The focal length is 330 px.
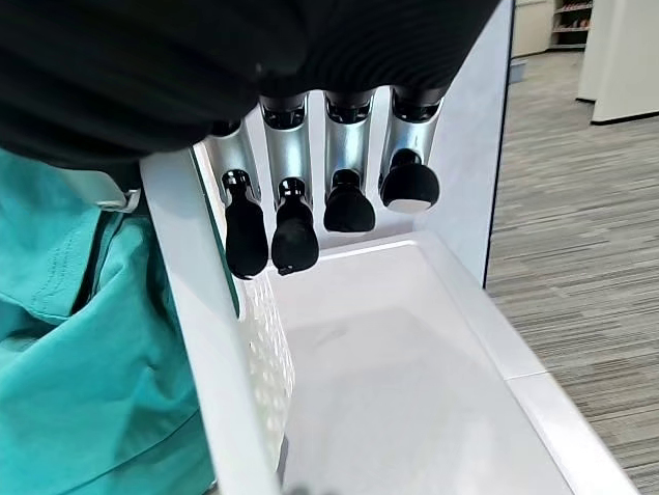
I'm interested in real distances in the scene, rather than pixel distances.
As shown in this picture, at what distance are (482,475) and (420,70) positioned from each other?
0.758 ft

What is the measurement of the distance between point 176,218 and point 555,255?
4.819 feet

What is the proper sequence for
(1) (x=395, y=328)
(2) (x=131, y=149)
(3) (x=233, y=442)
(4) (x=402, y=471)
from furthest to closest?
(1) (x=395, y=328), (4) (x=402, y=471), (3) (x=233, y=442), (2) (x=131, y=149)

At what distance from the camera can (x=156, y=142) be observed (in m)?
0.066

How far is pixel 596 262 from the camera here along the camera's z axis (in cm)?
122.0

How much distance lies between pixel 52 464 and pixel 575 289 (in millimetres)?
1379

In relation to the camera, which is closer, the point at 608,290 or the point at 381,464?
the point at 381,464

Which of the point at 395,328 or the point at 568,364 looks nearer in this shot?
the point at 395,328

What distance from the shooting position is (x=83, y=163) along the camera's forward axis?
65 millimetres

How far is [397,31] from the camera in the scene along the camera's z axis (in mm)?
72

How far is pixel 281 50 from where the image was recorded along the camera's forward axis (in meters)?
0.062

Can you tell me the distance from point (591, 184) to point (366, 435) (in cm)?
187.2

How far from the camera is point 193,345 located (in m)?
0.095

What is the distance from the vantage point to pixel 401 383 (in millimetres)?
265

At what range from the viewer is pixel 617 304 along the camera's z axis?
1.069m

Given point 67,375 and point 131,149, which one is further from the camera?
point 67,375

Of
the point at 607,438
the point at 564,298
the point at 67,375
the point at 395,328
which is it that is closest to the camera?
the point at 67,375

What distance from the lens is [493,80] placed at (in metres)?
0.365

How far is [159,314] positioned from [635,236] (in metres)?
1.687

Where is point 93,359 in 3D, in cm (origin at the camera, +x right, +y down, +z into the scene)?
(-9.9, 4.7, 13.2)

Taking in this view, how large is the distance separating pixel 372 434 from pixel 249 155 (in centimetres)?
21.5

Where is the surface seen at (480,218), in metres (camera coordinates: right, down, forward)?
(0.208, -0.040, 0.472)

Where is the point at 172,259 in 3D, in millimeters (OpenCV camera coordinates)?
(-50, 4, 102)
